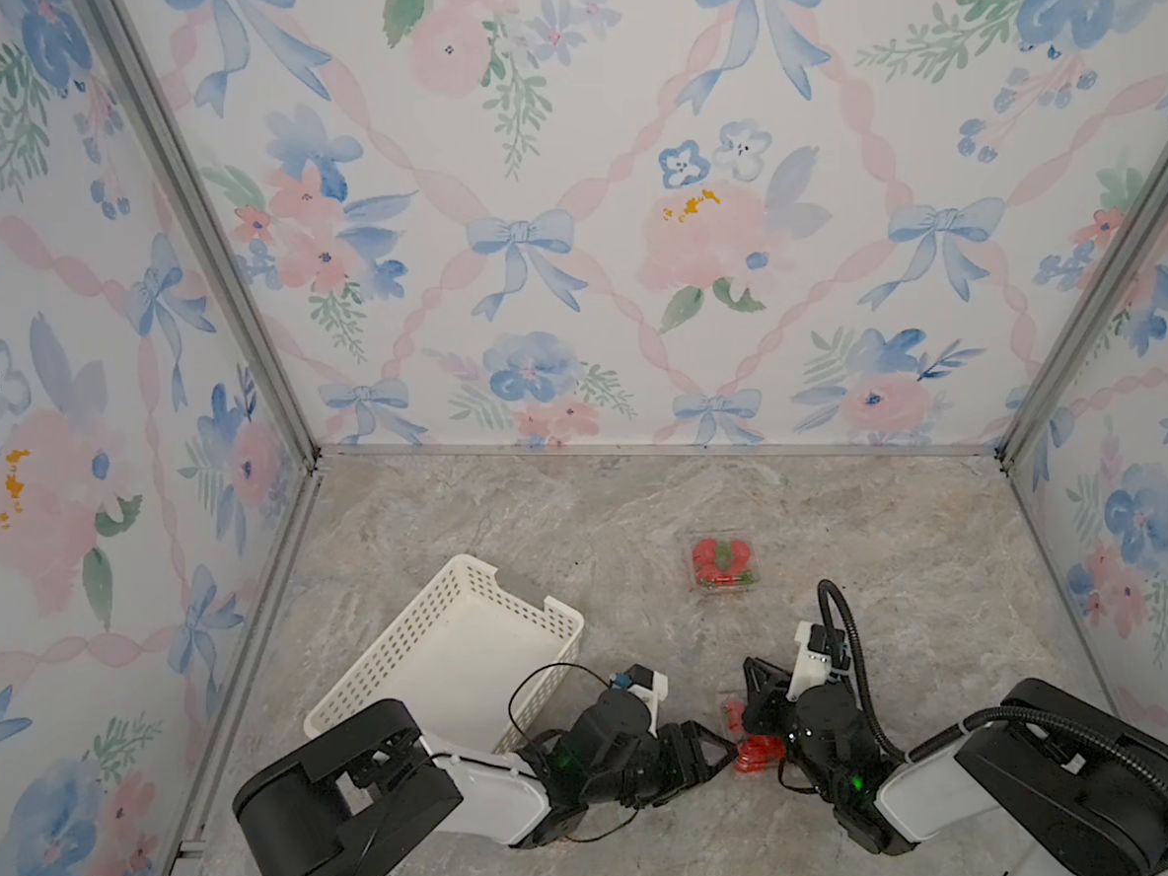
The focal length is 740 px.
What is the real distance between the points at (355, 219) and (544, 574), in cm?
53.9
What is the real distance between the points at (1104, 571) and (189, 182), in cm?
131.0
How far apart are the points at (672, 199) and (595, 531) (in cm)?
47.7
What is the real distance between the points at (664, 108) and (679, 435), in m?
0.514
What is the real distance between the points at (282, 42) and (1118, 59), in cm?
91.9
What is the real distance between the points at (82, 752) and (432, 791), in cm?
50.4
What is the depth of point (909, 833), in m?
0.667
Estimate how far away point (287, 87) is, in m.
0.836
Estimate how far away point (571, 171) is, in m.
0.919
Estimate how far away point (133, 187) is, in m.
0.842
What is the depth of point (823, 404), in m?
1.207
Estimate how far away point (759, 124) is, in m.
0.879
